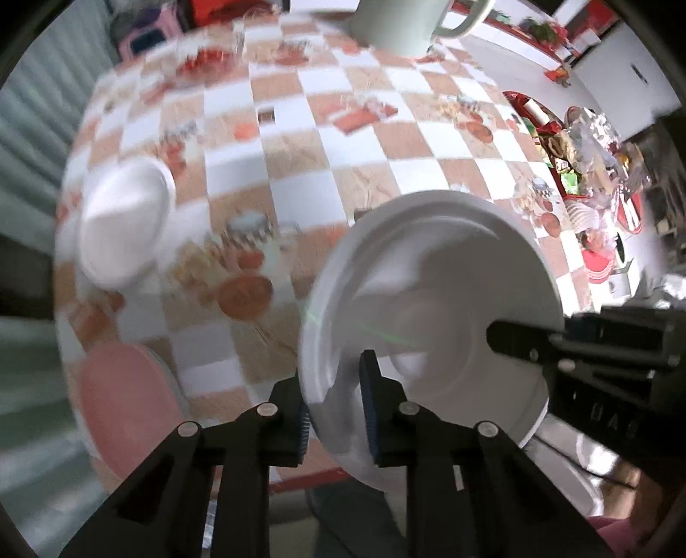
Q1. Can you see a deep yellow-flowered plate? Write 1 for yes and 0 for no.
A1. 0

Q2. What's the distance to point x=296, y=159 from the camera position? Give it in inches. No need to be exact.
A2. Around 10 inches

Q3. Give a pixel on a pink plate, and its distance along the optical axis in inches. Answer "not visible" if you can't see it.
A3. x=128, y=407, 7 inches

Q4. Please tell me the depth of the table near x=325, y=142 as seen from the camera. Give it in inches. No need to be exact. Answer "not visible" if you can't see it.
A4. Around 10 inches

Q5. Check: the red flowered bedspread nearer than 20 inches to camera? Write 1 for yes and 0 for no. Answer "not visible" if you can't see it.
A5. not visible

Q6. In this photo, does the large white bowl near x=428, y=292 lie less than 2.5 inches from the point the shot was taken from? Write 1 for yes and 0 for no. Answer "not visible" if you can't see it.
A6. 0

